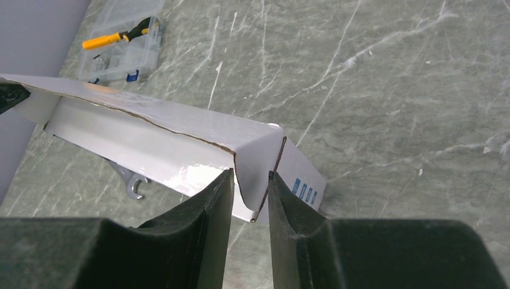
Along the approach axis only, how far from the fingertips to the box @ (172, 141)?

Around 45 mm forward.

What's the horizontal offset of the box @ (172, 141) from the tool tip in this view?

Something like 60 mm left.

